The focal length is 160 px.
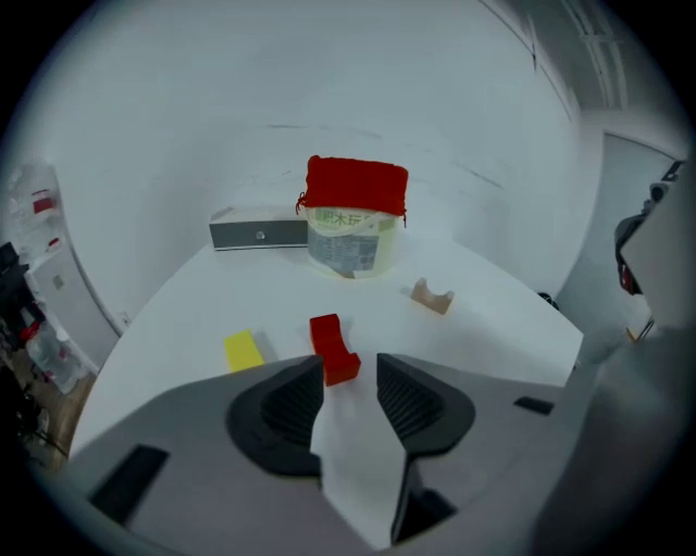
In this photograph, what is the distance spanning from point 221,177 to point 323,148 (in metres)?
0.304

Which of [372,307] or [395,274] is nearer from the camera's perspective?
[372,307]

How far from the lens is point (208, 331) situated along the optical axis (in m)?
0.153

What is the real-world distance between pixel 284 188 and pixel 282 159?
0.083 metres

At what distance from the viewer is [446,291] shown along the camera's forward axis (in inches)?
11.26

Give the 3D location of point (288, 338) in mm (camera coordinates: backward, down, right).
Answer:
(-168, 67, -67)

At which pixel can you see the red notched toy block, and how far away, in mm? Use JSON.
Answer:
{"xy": [333, 348], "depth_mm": 142}

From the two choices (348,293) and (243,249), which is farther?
(243,249)

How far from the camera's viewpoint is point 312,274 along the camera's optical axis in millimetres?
286

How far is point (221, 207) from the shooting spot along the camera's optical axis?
391 millimetres

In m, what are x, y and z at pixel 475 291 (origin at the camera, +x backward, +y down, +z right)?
(-0.298, 0.030, 0.268)

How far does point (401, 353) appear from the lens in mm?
167

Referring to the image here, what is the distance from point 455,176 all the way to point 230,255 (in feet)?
2.562

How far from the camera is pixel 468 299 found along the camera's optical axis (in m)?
0.271

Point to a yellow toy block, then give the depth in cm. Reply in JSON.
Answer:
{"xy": [245, 350], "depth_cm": 13.3}

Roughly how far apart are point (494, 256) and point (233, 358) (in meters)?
1.243

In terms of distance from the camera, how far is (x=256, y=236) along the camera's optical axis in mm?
335

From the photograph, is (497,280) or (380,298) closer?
(380,298)

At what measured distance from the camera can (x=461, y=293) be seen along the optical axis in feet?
0.932
